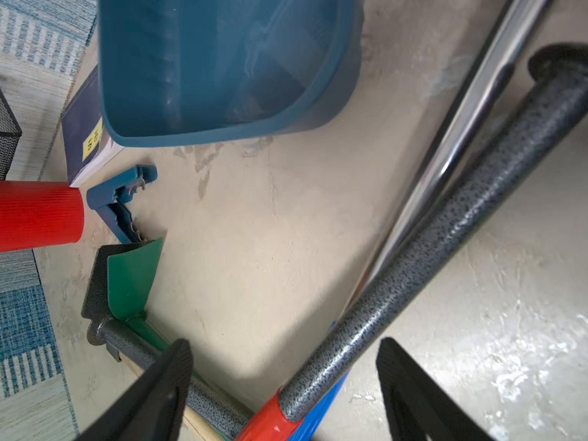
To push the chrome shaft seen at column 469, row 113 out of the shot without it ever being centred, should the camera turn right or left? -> Left
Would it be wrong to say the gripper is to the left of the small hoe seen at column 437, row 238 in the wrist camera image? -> No
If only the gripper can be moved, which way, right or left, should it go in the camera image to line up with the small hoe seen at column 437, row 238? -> Right
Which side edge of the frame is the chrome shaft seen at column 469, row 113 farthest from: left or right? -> Left
